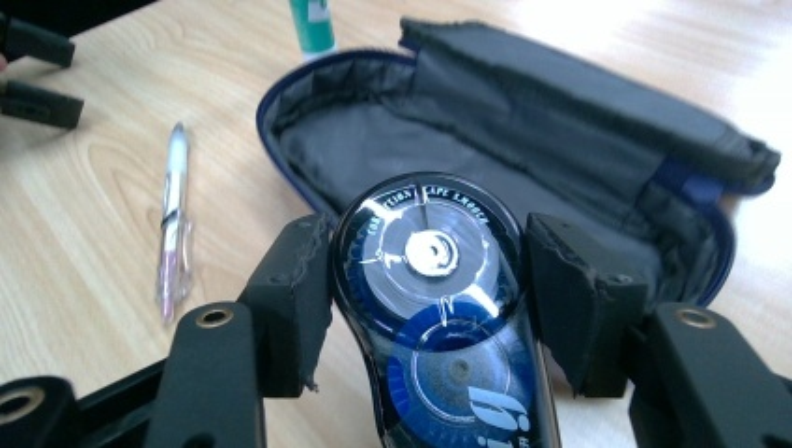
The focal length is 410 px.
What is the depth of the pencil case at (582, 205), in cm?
20.5
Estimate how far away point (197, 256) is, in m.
0.215
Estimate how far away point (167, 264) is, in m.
0.201
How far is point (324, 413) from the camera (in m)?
0.163
